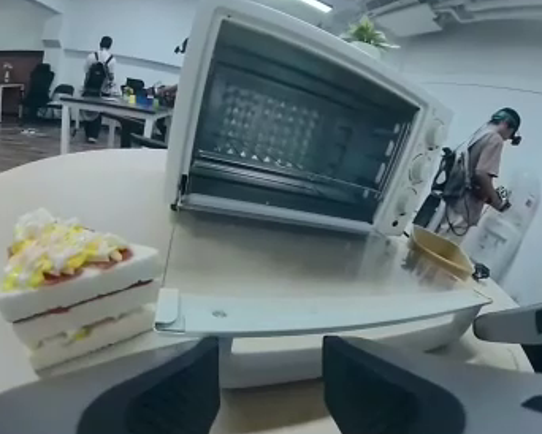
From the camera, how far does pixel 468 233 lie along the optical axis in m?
1.900

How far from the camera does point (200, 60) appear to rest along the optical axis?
0.226 metres

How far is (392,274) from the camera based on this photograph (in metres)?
0.316

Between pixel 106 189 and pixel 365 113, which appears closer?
pixel 106 189

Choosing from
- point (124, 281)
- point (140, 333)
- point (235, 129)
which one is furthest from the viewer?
point (235, 129)

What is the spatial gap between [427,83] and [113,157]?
373.5cm

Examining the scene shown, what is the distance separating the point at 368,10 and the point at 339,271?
165.40 inches

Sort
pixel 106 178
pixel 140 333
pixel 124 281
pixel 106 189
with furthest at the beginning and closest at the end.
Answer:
1. pixel 106 178
2. pixel 106 189
3. pixel 140 333
4. pixel 124 281

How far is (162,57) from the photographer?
358.3cm

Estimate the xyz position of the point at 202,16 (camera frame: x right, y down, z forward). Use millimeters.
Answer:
(-71, -210, 204)

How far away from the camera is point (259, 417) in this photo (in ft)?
0.382

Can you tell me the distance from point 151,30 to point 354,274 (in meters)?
4.962

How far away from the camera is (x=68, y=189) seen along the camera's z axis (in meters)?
0.291

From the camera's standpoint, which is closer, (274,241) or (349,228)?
(274,241)

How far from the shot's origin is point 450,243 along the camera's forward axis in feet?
1.424

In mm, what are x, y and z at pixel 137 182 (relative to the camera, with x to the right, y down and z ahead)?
(-233, -61, 384)

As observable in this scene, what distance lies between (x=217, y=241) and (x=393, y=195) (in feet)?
0.967

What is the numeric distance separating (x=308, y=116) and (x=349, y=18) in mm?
4439

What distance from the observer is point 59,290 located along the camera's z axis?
0.292 ft

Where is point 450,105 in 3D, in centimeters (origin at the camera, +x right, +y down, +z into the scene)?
(218.3, -137.6, 238.2)

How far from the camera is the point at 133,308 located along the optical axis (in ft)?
0.420

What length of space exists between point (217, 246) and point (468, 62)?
3.618 meters

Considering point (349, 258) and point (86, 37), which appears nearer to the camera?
point (349, 258)
